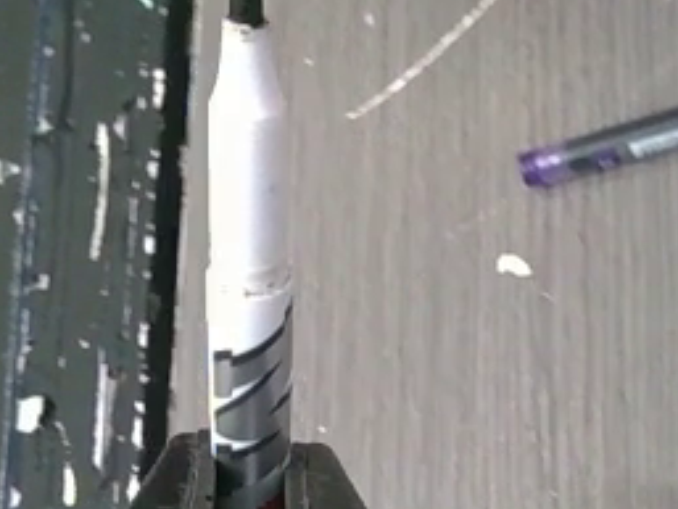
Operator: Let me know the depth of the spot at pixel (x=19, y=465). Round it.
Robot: Close to 0.36 meters.
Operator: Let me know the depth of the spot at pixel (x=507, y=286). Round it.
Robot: Close to 0.28 meters.
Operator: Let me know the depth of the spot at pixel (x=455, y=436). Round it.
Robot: Close to 0.28 meters.
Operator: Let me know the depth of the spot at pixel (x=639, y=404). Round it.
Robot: Close to 0.26 meters.
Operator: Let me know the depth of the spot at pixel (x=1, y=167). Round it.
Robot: Close to 0.39 meters.
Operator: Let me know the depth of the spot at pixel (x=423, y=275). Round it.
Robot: Close to 0.29 meters.
